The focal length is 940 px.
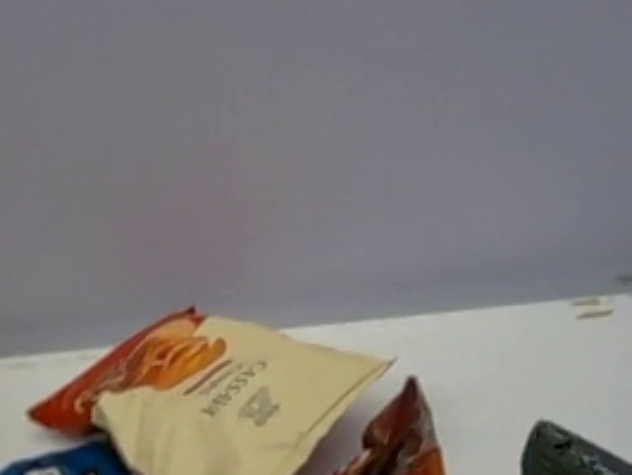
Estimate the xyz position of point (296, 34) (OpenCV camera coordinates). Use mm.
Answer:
(-17, -166, 789)

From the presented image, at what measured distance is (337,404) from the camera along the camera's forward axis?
2.311 feet

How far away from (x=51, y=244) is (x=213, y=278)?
0.529 ft

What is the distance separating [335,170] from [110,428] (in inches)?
11.89

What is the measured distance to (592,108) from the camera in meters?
0.817

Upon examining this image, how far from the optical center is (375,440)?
57.2cm

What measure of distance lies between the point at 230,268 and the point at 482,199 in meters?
0.247

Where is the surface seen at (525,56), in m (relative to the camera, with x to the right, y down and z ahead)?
(0.170, -0.147, 0.794)

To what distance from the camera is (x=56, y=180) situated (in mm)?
864

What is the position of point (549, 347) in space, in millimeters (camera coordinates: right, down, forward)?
(206, 98, 844)

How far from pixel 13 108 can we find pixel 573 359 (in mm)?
539

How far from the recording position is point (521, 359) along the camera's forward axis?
83.4cm

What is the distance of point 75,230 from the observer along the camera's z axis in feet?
2.928

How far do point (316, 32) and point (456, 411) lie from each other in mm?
336

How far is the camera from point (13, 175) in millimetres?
864

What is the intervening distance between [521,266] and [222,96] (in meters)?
0.322

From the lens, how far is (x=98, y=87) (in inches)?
32.11

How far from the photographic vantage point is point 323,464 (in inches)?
29.89
